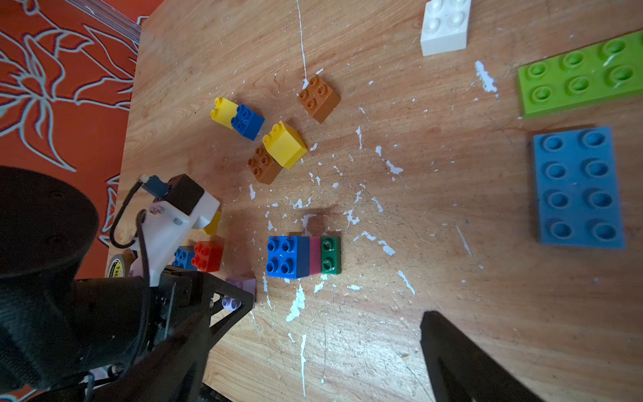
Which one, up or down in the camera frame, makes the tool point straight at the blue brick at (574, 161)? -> up
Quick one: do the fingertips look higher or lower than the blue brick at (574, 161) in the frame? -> lower
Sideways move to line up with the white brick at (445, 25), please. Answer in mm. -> 100 to the right
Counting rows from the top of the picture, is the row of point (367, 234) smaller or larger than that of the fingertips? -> smaller
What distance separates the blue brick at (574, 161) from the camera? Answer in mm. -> 133
